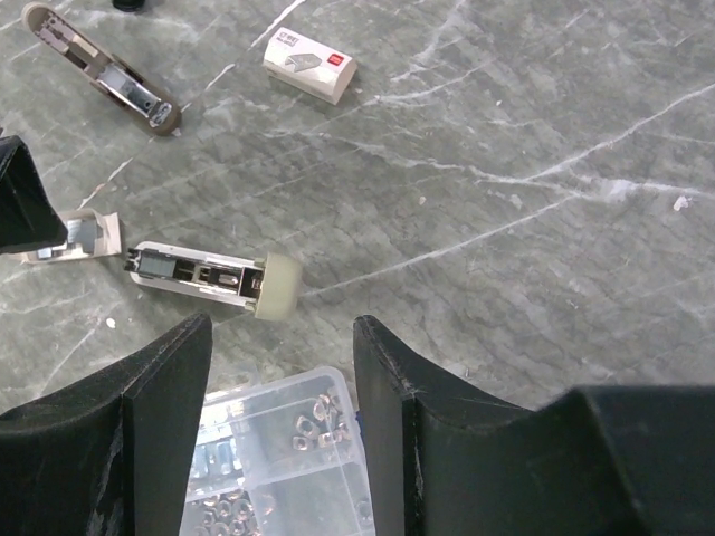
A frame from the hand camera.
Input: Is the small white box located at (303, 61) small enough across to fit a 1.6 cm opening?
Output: no
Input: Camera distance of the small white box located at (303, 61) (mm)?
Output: 305
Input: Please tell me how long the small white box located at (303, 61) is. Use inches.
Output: 2.3
